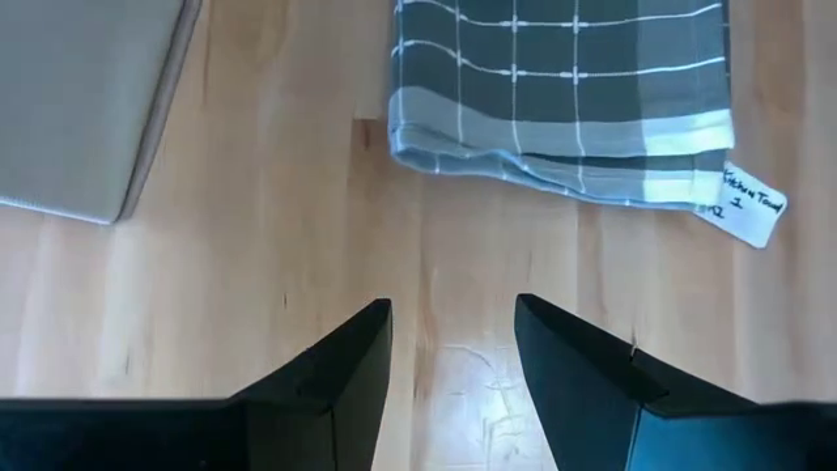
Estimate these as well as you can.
Query: Are the gripper fingertips closer than 50 centimetres to the handwritten tag?
Result: yes
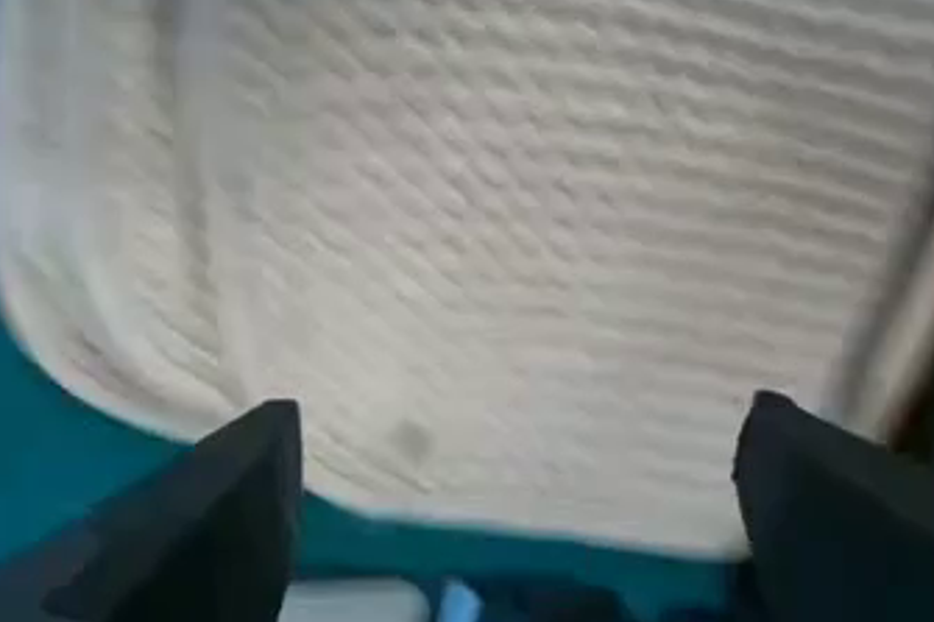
Query: Are the gripper fingertips closer than 10 centimetres to the cream waffle towel seen at (581,149)?
Result: yes
